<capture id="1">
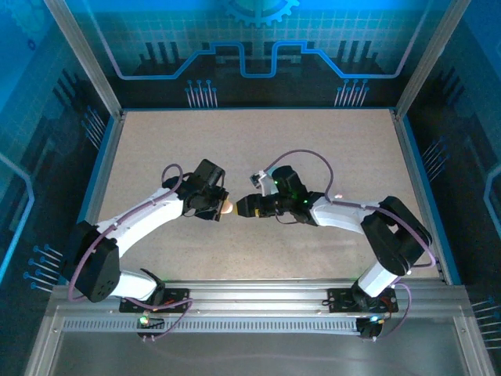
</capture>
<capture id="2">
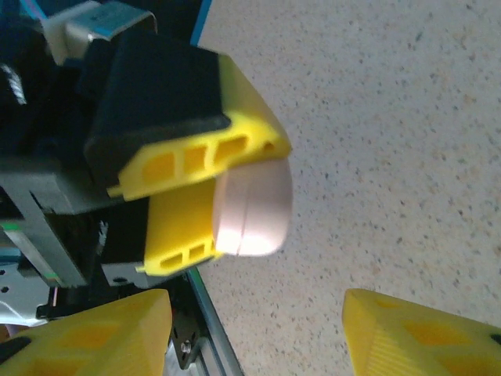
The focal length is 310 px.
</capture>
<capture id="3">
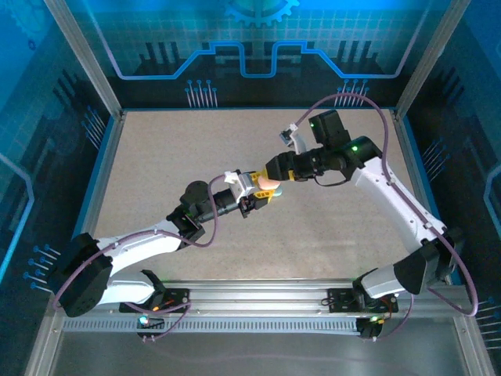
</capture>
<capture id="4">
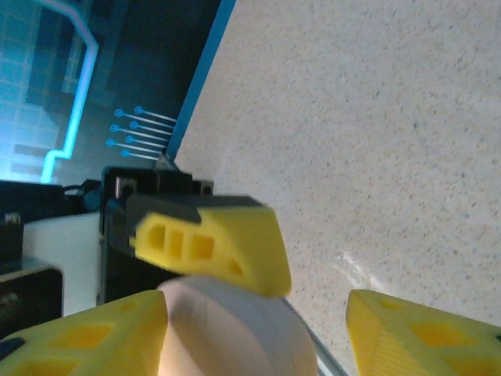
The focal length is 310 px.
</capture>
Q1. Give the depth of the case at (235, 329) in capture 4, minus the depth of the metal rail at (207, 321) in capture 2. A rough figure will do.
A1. -259 mm

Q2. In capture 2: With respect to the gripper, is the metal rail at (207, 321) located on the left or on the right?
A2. left

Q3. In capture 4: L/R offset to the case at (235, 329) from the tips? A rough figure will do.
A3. left by 6 mm

